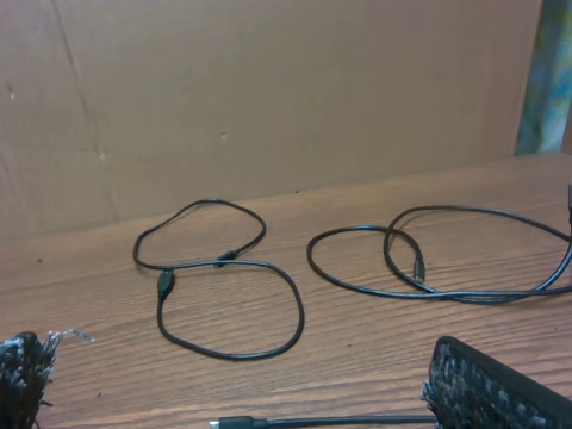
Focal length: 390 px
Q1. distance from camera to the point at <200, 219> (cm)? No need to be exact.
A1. about 59 cm

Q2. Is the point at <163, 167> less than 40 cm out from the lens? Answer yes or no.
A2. no

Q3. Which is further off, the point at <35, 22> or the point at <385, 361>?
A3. the point at <35, 22>

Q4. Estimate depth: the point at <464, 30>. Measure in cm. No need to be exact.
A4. about 58 cm

